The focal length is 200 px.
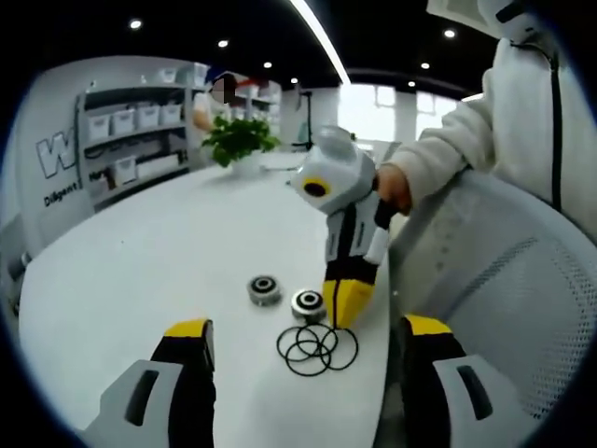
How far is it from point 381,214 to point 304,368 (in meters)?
0.167

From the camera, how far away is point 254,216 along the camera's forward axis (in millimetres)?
481

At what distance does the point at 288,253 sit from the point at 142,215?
0.556 meters

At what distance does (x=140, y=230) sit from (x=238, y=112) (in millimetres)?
3485

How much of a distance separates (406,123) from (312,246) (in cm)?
515.4

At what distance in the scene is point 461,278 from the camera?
0.175 metres

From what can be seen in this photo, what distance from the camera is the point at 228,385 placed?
133 millimetres

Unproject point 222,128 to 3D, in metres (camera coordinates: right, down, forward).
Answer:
(-0.371, -0.463, 0.773)

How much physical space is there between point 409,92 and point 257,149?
16.578 feet

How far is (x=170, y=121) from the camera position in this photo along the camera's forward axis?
5.418 feet

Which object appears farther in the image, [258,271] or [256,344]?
[258,271]

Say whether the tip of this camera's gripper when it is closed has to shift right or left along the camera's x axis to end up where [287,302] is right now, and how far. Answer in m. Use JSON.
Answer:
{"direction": "left", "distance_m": 0.023}

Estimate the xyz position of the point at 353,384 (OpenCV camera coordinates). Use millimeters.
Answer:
(46, 144, 140)

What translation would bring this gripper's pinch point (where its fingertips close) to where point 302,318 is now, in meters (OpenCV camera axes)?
(-0.005, 0.042, 0.094)

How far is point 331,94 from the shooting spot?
4.203 m

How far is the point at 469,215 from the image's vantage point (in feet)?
0.643

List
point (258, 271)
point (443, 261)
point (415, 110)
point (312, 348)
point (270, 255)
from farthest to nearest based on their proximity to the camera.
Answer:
point (415, 110) → point (270, 255) → point (258, 271) → point (443, 261) → point (312, 348)

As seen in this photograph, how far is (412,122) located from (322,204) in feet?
17.317

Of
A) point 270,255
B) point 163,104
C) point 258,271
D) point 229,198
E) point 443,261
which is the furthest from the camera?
point 163,104

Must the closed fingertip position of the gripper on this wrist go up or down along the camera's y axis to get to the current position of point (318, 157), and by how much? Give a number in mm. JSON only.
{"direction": "up", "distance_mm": 128}

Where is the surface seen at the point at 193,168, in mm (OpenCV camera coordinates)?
(-1400, -776, 2171)

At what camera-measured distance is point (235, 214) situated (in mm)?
490

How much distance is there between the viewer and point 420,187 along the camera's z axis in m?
0.225

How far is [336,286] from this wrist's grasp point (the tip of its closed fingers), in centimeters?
7.6

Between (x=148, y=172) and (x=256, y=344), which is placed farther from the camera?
(x=148, y=172)

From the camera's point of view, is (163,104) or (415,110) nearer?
(163,104)

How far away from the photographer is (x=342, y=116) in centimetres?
431.9
